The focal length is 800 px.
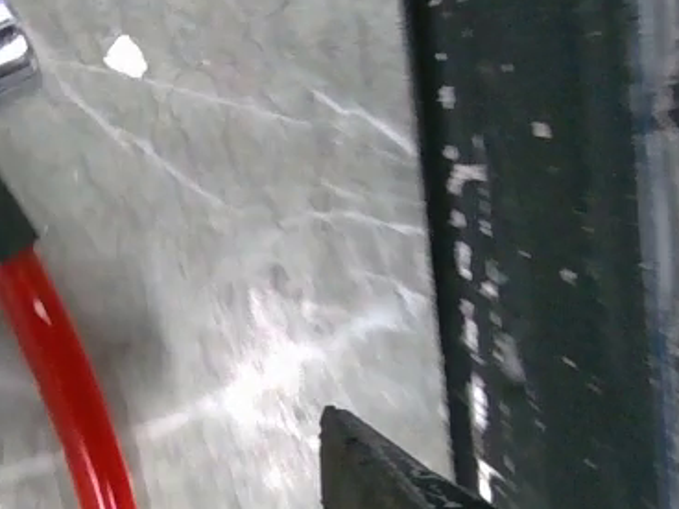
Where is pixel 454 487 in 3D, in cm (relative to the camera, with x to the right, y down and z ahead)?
(1.4, 3.0, 10.5)

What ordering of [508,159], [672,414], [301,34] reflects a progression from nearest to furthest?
1. [301,34]
2. [508,159]
3. [672,414]

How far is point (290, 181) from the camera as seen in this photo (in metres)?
0.205

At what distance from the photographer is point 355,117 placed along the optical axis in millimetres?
212

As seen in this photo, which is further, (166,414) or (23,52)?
(166,414)

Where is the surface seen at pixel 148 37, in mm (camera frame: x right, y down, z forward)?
(-45, -51, 189)

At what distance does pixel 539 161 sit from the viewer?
0.235 m

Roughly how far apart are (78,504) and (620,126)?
0.590 ft

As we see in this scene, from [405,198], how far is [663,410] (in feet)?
0.342

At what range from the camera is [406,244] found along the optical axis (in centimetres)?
22.0

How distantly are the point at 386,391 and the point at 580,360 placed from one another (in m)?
0.060

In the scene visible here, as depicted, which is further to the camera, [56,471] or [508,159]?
[508,159]

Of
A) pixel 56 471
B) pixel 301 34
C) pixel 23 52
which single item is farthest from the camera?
pixel 301 34

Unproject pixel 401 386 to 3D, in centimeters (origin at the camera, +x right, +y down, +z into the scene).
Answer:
(1.6, 3.6, 22.0)

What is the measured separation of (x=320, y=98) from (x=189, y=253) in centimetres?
5.1

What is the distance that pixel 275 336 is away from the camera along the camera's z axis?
0.205 meters

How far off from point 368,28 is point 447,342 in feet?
0.279

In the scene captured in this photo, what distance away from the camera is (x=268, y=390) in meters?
0.204

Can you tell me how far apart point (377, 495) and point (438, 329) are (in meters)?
0.121

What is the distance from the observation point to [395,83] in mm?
217

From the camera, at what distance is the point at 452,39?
0.730 ft

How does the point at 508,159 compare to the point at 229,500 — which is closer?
the point at 229,500

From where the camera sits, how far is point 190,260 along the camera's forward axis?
7.67 inches
